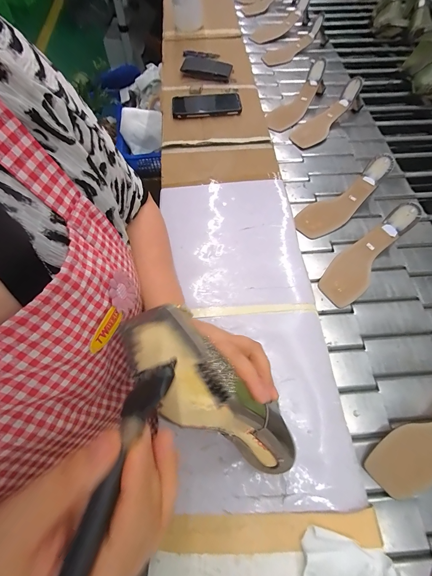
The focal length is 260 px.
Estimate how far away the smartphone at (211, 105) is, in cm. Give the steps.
Edges: (172, 108), (241, 103)
Actual size across the line of sight ≈ 17.0 cm
Apparent size = √((241 − 172)² + (108 − 103)²) = 69 px
Depth = focal length × actual size / apparent size = 260 × 17.0 / 69 = 64.1 cm
